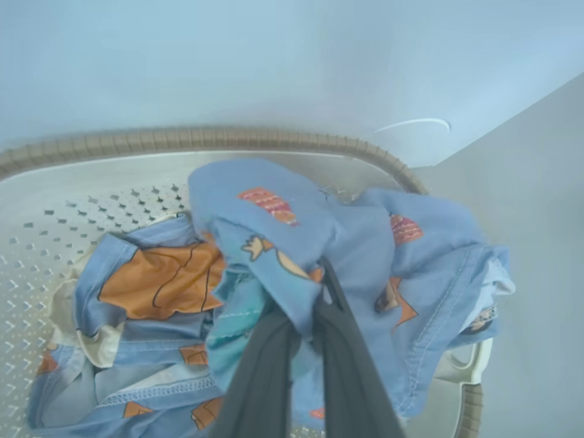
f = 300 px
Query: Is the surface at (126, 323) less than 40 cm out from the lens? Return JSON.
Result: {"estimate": true}
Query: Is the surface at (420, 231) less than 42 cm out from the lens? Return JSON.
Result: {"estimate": true}
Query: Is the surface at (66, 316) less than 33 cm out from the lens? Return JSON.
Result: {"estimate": true}
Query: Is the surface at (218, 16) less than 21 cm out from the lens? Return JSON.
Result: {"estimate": true}
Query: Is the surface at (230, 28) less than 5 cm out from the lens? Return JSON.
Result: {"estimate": false}
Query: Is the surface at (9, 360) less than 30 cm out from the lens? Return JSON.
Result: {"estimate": true}
